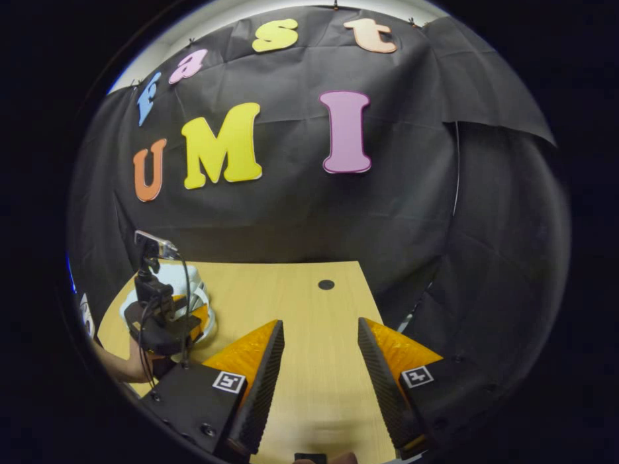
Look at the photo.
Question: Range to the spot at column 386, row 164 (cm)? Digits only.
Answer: 76.9

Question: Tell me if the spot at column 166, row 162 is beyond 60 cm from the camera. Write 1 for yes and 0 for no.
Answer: 1

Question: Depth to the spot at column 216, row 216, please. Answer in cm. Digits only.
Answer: 84.8

